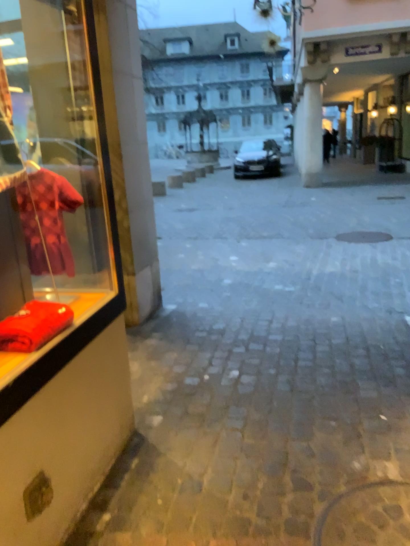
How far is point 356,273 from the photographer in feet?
14.5

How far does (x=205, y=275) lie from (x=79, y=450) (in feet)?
9.92

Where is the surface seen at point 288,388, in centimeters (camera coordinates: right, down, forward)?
(44, 64, 240)

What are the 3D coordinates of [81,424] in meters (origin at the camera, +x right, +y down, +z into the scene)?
(-0.45, 0.58, 1.67)

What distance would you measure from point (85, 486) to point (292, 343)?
1.63 metres

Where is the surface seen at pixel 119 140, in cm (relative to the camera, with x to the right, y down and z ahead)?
(-54, -81, 294)

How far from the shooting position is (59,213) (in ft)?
6.46

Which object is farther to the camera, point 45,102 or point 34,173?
point 45,102

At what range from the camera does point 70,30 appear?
293cm

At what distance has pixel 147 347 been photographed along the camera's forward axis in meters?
3.00

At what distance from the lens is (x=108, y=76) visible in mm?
2902

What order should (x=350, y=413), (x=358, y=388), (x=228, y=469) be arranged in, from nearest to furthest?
(x=228, y=469), (x=350, y=413), (x=358, y=388)

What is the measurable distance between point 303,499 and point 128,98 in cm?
253

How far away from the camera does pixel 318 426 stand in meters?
2.07

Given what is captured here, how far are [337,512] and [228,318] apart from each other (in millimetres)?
1910

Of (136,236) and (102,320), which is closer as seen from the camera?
(102,320)

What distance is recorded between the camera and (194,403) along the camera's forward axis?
2322 mm

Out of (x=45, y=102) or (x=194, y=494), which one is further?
(x=45, y=102)

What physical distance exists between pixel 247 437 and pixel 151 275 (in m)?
1.80

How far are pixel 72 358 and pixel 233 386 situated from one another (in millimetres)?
1111

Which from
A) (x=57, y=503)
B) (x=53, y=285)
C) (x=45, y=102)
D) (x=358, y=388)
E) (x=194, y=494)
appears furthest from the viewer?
(x=45, y=102)

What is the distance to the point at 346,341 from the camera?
2945mm

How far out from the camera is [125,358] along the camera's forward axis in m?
2.07
